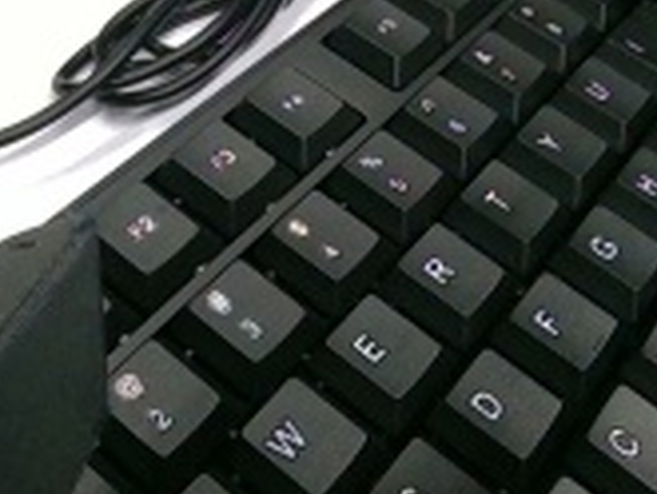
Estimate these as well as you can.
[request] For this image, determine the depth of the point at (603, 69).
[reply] 17.4 cm.
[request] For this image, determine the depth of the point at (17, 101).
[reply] 17.7 cm.
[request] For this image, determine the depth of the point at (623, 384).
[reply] 13.7 cm.
